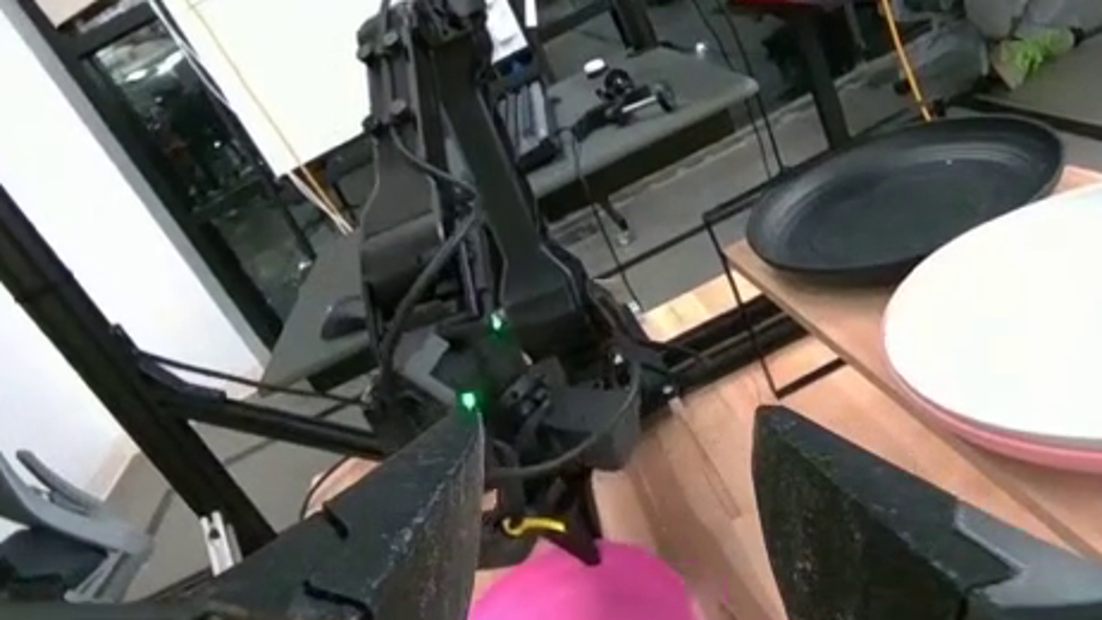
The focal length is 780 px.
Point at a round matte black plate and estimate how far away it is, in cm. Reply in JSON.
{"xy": [862, 213], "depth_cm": 53.7}
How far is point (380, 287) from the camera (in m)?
0.469
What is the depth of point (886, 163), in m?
0.569
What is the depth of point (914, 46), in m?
3.132
